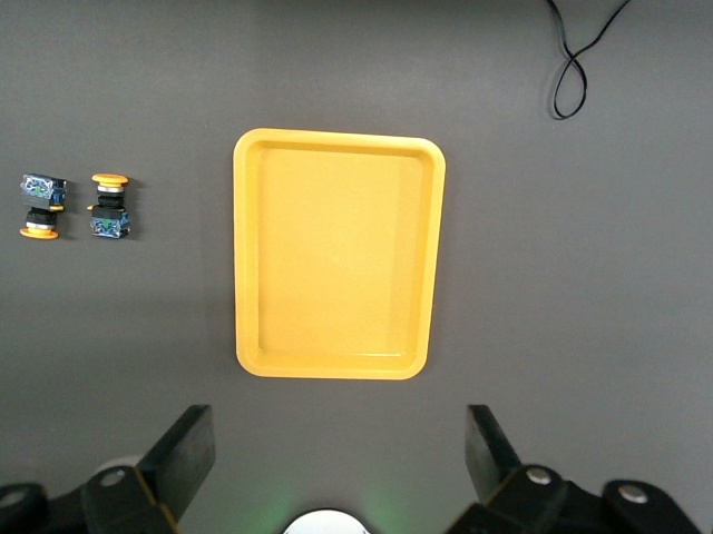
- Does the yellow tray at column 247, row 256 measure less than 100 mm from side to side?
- no
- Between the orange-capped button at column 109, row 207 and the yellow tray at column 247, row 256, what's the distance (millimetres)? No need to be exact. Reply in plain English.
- The segment joining the orange-capped button at column 109, row 207 and the yellow tray at column 247, row 256 has a length of 185 mm.
